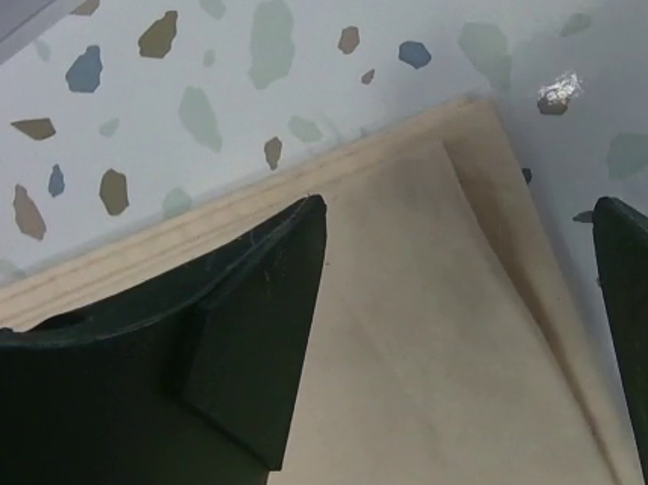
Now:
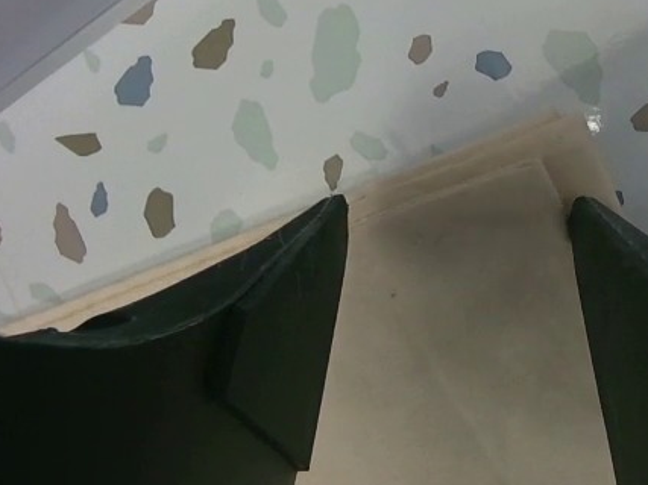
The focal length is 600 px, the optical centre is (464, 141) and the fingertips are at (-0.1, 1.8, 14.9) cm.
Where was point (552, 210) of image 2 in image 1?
[466, 185]
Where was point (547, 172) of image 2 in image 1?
[463, 151]
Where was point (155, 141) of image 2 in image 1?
[107, 126]
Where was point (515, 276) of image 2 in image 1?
[436, 247]
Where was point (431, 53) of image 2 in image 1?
[359, 44]
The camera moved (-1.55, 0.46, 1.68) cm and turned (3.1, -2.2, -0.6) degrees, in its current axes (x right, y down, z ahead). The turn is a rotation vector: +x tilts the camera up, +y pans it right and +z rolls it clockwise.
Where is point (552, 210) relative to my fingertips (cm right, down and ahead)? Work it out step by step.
In image 1: (466, 185)
Lens distortion: small
Without the rotation = (466, 185) rotated by (-3.1, 2.2, 0.6) degrees = (488, 218)
Parallax in x = 488 - 552 = -64 px
Pixels from centre = 488 - 464 = 24 px
Depth = (focal length * move right - pixels from centre * move ahead) / parallax = (600 * (-1.55) - 24 * 1.68) / (-64) = (-930 - 40.32) / (-64) = -970.32 / (-64) = 15.2 cm
Right of the camera = (x - centre x) * depth / focal length = (552 - 464) * 15.2 / 600 = 2.2 cm
Down from the camera = (y - centre y) * depth / focal length = (210 - 141) * 15.2 / 600 = 1.7 cm
Offset = (right, down, depth) - fingertips = (2.2, 1.7, 15.2) - (-0.1, 1.8, 14.9) = (2.3, -0.1, 0.3) cm
If I closed now, would that point be between the fingertips? maybe
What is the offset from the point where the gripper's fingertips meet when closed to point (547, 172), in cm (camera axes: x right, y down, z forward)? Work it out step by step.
In image 1: (463, 151)
Lens distortion: small
Without the rotation = (463, 151) rotated by (-3.1, 2.2, 0.6) degrees = (486, 184)
Parallax in x = 486 - 547 = -61 px
Pixels from centre = 486 - 464 = 22 px
Depth = (focal length * move right - pixels from centre * move ahead) / parallax = (600 * (-1.55) - 22 * 1.68) / (-61) = (-930 - 36.96) / (-61) = -966.96 / (-61) = 15.9 cm
Right of the camera = (x - centre x) * depth / focal length = (547 - 464) * 15.9 / 600 = 2.2 cm
Down from the camera = (y - centre y) * depth / focal length = (172 - 141) * 15.9 / 600 = 0.8 cm
Offset = (right, down, depth) - fingertips = (2.2, 0.8, 15.9) - (-0.1, 1.8, 14.9) = (2.3, -1.0, 1.0) cm
If I closed now, would that point be between the fingertips? maybe
